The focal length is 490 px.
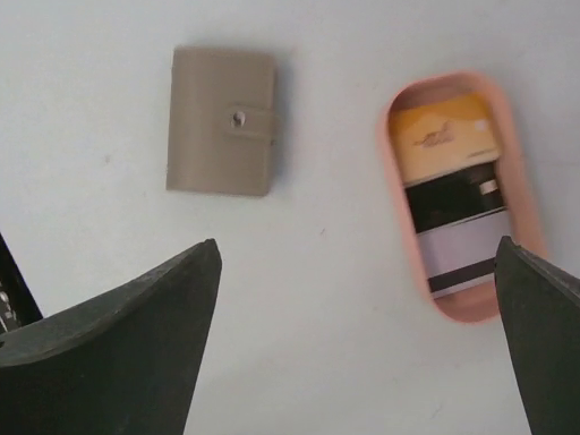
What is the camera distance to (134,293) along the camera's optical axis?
0.347 feet

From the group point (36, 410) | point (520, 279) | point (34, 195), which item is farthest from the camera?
point (34, 195)

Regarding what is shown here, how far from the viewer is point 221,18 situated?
38.1cm

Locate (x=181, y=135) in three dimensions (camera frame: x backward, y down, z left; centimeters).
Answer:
(-36.2, -5.9, 7.6)

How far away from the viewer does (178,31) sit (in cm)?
38.0

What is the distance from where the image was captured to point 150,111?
1.251 feet

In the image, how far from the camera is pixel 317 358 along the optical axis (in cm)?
39.3

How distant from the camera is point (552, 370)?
9.9 centimetres

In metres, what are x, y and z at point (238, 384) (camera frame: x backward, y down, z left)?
(-0.391, 0.128, 0.038)

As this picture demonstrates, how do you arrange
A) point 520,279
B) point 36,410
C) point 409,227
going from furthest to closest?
point 409,227
point 520,279
point 36,410

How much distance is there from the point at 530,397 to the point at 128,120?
13.44 inches

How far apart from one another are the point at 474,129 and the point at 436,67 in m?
0.066

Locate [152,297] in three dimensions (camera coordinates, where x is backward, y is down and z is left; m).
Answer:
(-0.106, 0.016, 0.028)

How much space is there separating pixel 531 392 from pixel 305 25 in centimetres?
33.8

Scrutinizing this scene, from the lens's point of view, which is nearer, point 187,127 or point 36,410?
point 36,410

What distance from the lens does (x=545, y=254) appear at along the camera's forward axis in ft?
1.207

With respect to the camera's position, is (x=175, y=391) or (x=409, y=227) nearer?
(x=175, y=391)

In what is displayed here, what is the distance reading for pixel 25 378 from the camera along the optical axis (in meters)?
0.069

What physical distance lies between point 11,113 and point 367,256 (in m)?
0.282

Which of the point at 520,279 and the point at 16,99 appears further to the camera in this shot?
the point at 16,99

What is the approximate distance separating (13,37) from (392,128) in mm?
283

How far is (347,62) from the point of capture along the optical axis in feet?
1.270

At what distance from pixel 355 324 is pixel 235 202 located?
13.6 cm
